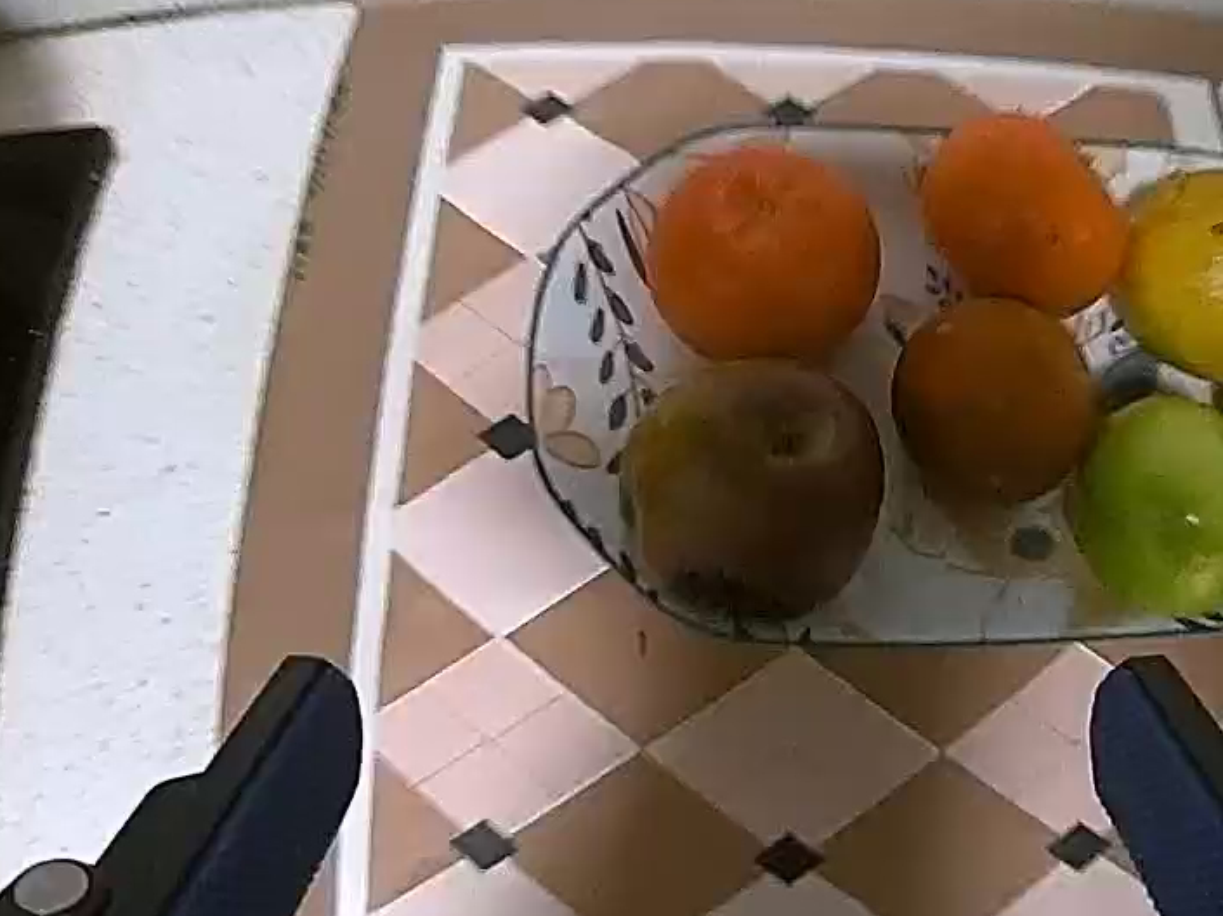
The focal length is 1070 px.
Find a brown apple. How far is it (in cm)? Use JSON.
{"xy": [753, 490], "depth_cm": 24.1}
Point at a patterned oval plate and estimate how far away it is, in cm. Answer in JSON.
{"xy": [585, 273], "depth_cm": 31.0}
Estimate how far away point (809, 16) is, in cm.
37.8
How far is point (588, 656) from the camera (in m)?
0.291
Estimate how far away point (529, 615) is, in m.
0.295
